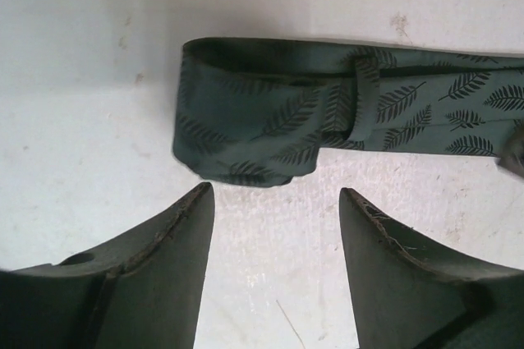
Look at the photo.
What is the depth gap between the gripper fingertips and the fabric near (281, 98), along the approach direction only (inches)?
roughly 1.5 inches
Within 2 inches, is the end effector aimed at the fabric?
yes
